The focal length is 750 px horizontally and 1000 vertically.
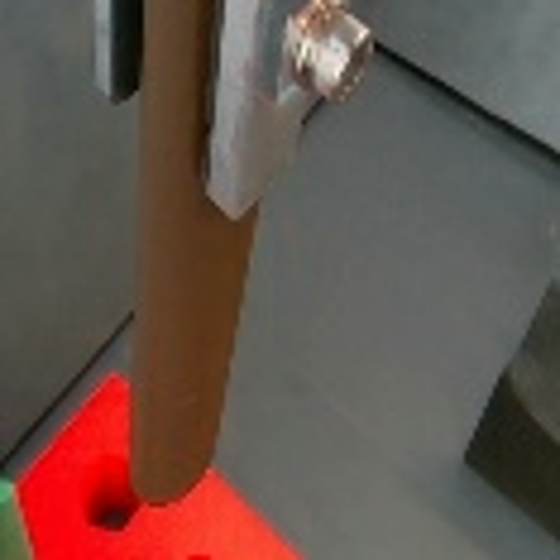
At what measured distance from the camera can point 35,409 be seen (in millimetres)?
459

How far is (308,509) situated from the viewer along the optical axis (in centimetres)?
46.1

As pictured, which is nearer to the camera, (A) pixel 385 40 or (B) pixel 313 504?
(B) pixel 313 504

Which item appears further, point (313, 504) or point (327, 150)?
point (327, 150)

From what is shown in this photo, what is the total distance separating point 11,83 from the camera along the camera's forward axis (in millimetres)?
448

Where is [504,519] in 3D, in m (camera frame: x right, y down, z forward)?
(0.130, 0.106, 0.474)

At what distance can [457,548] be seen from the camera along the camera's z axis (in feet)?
1.51

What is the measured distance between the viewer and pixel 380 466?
481 millimetres

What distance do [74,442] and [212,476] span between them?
0.257ft

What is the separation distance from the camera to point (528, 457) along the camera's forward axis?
452 mm

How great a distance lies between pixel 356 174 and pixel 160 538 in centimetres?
29.5

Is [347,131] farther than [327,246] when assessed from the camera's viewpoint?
Yes

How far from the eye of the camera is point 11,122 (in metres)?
0.45

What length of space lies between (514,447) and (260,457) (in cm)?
14.5

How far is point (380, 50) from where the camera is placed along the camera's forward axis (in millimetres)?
679

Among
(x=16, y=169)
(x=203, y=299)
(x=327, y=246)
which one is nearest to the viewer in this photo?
(x=203, y=299)

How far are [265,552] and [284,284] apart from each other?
0.602ft

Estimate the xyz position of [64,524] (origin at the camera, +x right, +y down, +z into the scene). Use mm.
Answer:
(-113, 97, 383)

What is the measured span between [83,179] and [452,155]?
29.9 centimetres

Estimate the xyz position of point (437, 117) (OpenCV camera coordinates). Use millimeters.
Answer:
(126, -101, 645)

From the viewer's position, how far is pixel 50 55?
46.6 cm

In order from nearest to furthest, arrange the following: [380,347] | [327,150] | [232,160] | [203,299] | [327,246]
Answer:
[232,160] → [203,299] → [380,347] → [327,246] → [327,150]

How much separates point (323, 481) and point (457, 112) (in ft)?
0.95
